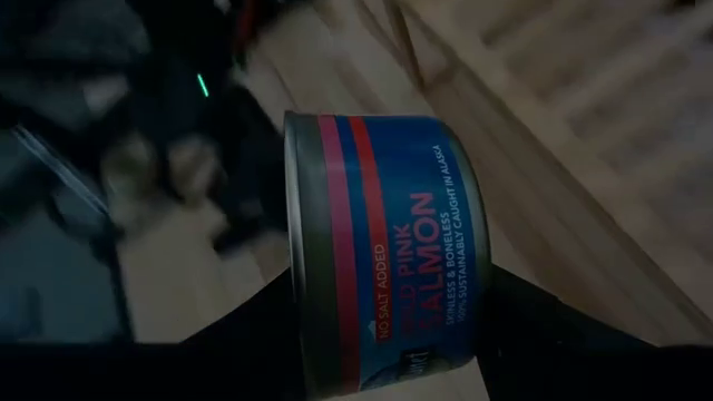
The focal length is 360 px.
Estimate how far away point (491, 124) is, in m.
0.385
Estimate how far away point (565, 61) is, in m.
0.378
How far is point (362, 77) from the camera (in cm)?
46.1
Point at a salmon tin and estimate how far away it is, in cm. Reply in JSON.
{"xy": [390, 246], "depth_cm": 7.6}
